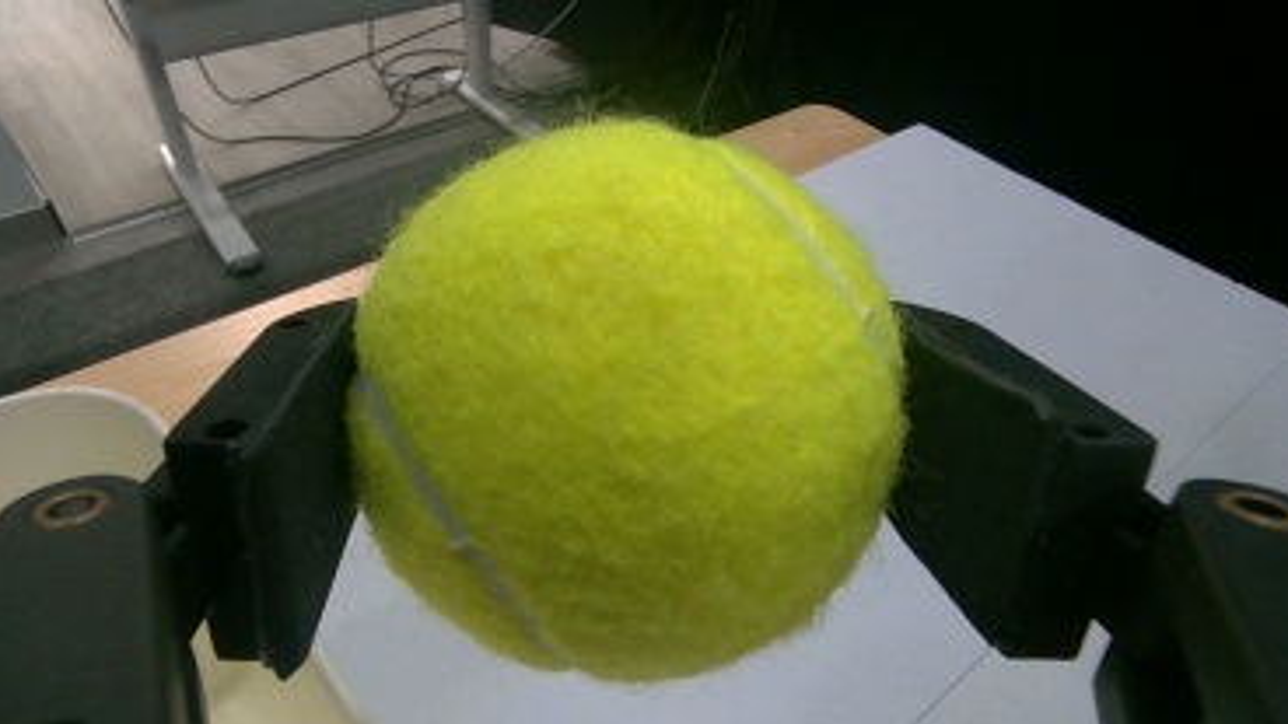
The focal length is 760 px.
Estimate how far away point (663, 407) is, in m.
0.079
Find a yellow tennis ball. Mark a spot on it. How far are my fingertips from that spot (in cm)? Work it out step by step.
Where the fingertips would meet: at (599, 387), depth ≈ 10.8 cm
Yellow tennis ball: at (621, 393), depth ≈ 8.0 cm
Ahead = object depth − fingertip depth = 8.0 − 10.8 = -2.8 cm
Right of the fingertips ≈ 0.1 cm
Down from the fingertips ≈ 0.2 cm
Straight-line distance = √(ahead² + right² + down²) = √((-2.8)² + 0.1² + 0.2²) = 2.8 cm
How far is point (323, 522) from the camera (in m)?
0.093
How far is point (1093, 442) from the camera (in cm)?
7.5
